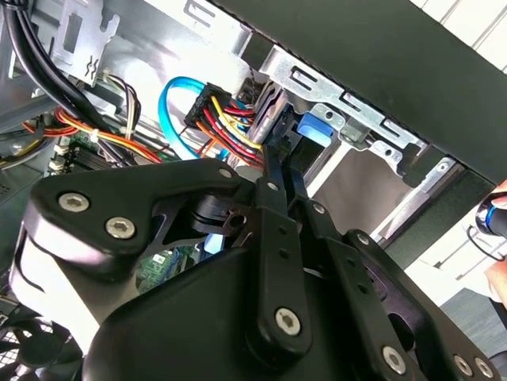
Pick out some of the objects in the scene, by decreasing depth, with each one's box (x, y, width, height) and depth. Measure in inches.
1. green circuit board: [136, 246, 64, 48]; 15.5 in
2. black computer fan: [0, 306, 82, 75]; 12.4 in
3. multicolored wire bundle: [0, 137, 51, 34]; 12.0 in
4. orange wire: [22, 122, 56, 15]; 10.8 in
5. silver metal bracket: [51, 0, 69, 86]; 8.8 in
6. black cable bundle: [0, 0, 136, 167]; 6.6 in
7. multicolored wire bundle: [196, 96, 67, 71]; 6.4 in
8. black power connector: [184, 83, 48, 44]; 6.3 in
9. blue flat cable: [158, 77, 46, 83]; 6.1 in
10. silver metal bracket: [310, 103, 93, 70]; 6.0 in
11. blue plastic latch: [297, 114, 37, 34]; 5.7 in
12. silver metal bracket: [260, 46, 167, 104]; 5.0 in
13. silver metal bracket: [144, 0, 108, 56]; 4.7 in

